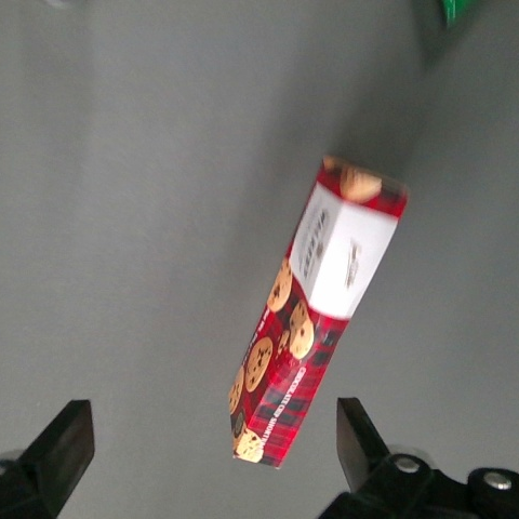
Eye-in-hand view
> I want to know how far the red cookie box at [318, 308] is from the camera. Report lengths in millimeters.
about 297 mm
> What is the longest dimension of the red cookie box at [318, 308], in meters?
about 0.243 m
